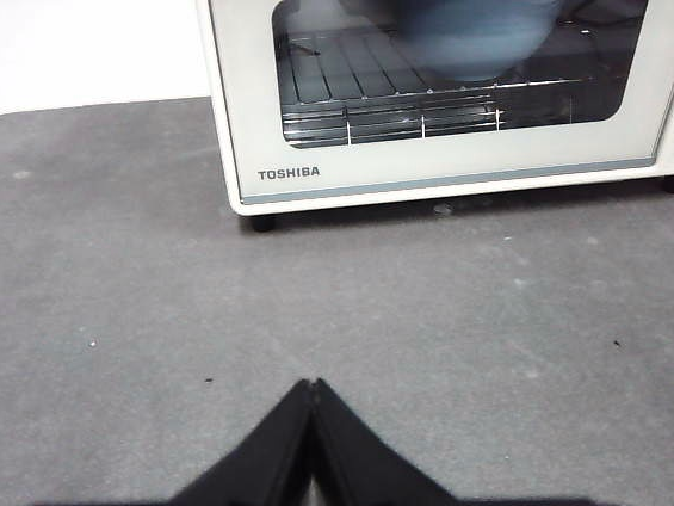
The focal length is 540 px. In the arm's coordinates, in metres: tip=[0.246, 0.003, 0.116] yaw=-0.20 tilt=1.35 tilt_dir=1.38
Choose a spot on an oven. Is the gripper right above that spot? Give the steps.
Oven: pixel (433, 108)
Spot straight below the gripper: below the picture
Offset right in the picture ≈ 0.078 m
Offset up in the picture ≈ 0.270 m
Picture right, in the arm's axes = (cos(yaw), sin(yaw)) = (cos(-0.20), sin(-0.20)) = (0.980, -0.199)
Picture up, in the arm's axes = (-sin(yaw), cos(yaw)) = (0.199, 0.980)
Move = offset right · picture right + offset up · picture up = 0.078 · (0.980, -0.199) + 0.270 · (0.199, 0.980) = (0.130, 0.249) m
Goal = tip + move = (0.246, 0.003) + (0.130, 0.249) = (0.376, 0.252) m
Length of the move = √(0.130² + 0.249²) = 0.281 m
Lined up (within 0.02 m)? 0.281 ≥ 0.02, so no
